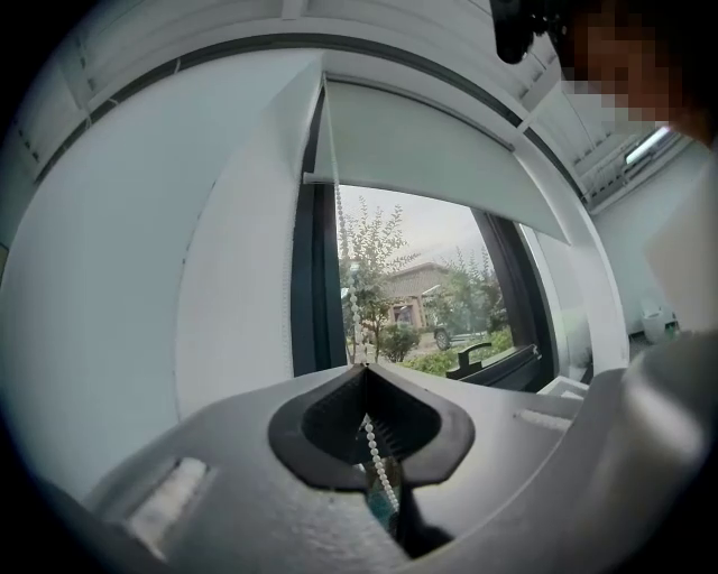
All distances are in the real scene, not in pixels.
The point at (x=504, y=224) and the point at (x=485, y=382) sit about 60.0cm from each other.
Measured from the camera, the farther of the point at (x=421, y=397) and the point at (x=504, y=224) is the point at (x=504, y=224).
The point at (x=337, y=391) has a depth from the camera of 7.1cm.
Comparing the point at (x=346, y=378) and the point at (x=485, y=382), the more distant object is the point at (x=485, y=382).
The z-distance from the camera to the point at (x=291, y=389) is 6.7cm.
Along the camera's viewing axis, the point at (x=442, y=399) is 5.7cm out.
